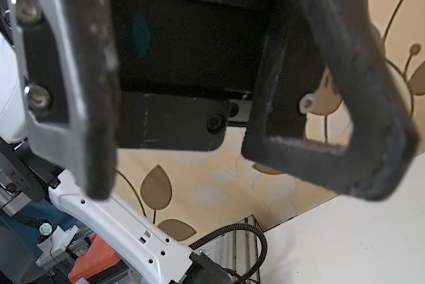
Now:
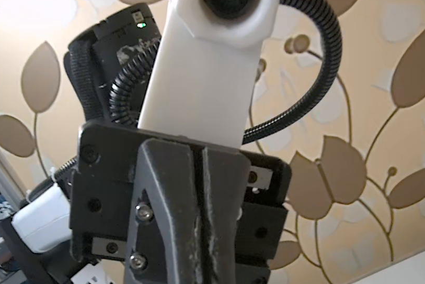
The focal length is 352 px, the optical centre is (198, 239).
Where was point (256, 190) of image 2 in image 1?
moved
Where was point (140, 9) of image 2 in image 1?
out of view
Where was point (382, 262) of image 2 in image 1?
hidden
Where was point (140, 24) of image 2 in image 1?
out of view
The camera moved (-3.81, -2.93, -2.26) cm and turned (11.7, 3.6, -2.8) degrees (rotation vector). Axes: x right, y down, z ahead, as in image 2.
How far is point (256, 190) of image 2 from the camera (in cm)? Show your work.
Same point in image 1: it moved, so can't triangulate
Depth ≈ 17.9 cm
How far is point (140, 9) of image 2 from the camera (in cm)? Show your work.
Same point in image 1: out of view, so can't triangulate
Depth ≈ 20.9 cm
